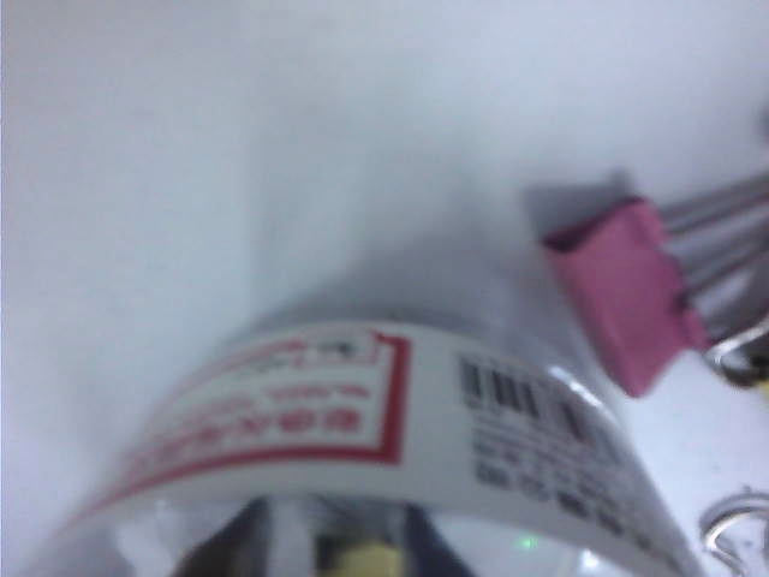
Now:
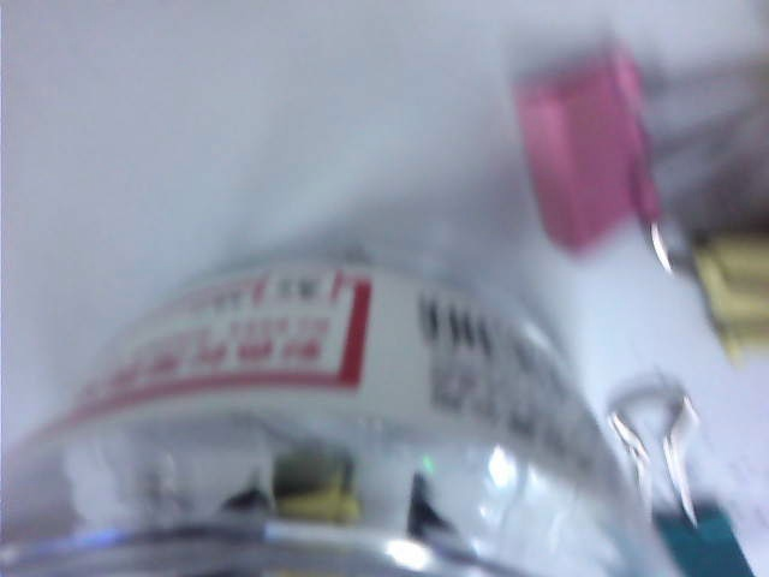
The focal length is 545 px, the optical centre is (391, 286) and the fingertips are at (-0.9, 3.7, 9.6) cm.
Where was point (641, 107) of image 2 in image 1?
[670, 248]
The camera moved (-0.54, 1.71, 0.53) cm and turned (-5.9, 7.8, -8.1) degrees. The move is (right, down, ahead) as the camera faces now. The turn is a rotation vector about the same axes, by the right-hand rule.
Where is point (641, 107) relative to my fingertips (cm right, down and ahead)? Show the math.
In image 1: (670, 248)
Lens distortion: small
Corrected for the turn = (670, 248) rotated by (5.9, -7.8, 8.1) degrees = (590, 228)
Disparity in y = 228 - 107 = 121 px
Pixels from centre = 228 - 286 = -58 px
Depth = (focal length * move down - pixels from centre * move ahead) / disparity = (545 * 1.71 - (-58) * 0.53) / 121 = (931.95 - (-30.74)) / 121 = 962.69 / 121 = 8.0 cm
Right of the camera = (x - centre x) * depth / focal length = (641 - 391) * 8.0 / 545 = 3.7 cm
Down from the camera = (y - centre y) * depth / focal length = (107 - 286) * 8.0 / 545 = -2.6 cm
Offset = (right, down, depth) - fingertips = (3.7, -2.6, 8.0) - (-0.9, 3.7, 9.6) = (4.6, -6.3, -1.6) cm
Is that point where the fingertips would close? no
